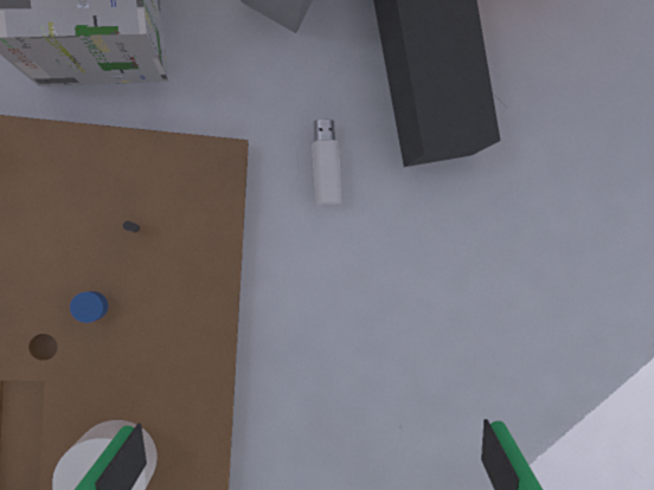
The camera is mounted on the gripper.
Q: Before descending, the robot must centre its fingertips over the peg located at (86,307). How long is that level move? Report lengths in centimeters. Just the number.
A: 9.5
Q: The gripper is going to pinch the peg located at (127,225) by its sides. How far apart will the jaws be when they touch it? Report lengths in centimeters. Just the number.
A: 0.4
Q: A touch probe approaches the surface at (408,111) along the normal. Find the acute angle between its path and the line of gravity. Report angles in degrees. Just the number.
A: 90
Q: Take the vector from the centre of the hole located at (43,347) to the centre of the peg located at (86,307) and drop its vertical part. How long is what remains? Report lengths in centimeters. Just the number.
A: 2.7
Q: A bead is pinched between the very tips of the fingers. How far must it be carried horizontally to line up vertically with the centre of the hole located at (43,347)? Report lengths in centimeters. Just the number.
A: 11.0
